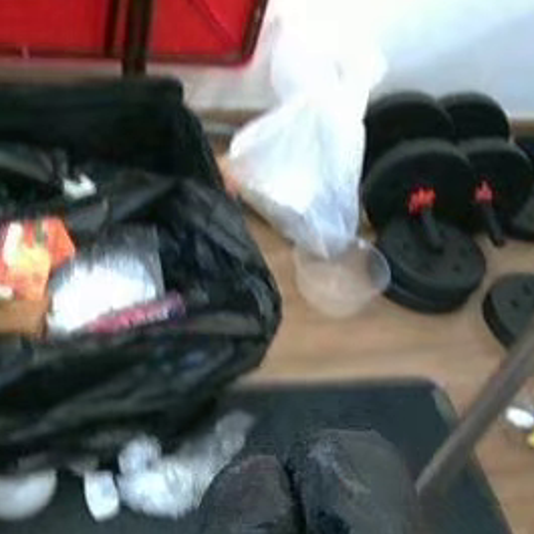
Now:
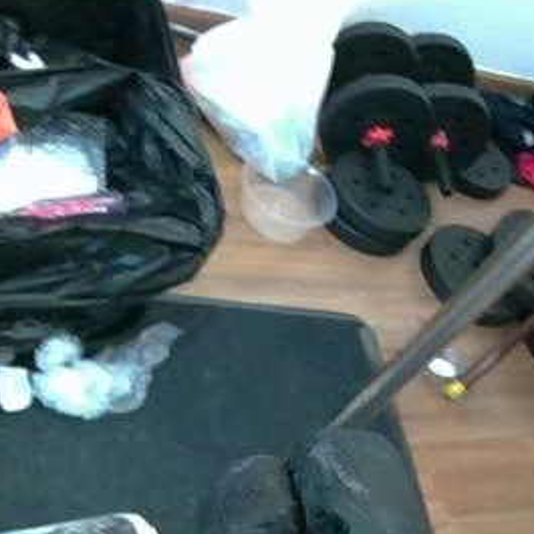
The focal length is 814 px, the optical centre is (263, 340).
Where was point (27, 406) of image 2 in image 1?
[115, 510]
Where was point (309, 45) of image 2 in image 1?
[341, 123]
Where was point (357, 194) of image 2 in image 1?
[409, 258]
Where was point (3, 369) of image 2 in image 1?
[89, 477]
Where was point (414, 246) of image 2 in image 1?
[473, 300]
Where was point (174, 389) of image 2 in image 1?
hidden
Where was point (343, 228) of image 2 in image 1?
[400, 293]
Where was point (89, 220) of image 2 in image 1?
[153, 326]
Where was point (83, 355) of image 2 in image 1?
[163, 454]
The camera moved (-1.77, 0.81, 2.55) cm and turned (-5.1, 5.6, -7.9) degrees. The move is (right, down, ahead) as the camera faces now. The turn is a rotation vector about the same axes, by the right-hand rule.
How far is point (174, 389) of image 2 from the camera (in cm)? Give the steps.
Match in image 1: hidden, so can't triangulate
Depth by eye ≈ 108.8 cm
